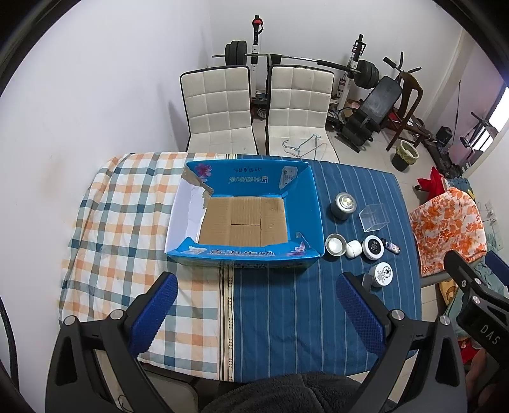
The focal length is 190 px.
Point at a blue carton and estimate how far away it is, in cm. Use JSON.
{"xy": [226, 184], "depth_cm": 52.2}
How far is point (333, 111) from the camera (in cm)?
186.8
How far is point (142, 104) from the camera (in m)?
0.736
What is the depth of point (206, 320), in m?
0.390
